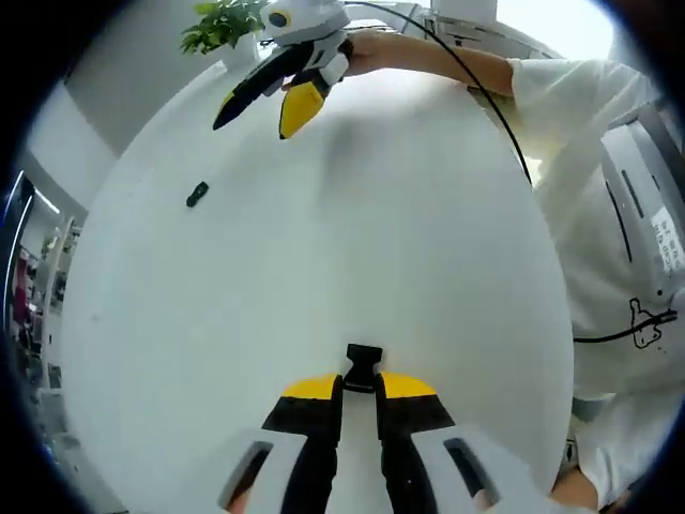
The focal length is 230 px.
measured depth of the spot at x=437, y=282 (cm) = 15
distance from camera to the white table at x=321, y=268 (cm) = 16
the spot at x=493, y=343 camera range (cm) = 13
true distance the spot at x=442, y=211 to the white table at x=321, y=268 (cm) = 10
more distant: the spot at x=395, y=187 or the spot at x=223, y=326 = spot at x=395, y=187
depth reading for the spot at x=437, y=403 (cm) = 7
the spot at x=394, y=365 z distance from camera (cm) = 13
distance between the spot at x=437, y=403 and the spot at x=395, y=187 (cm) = 16
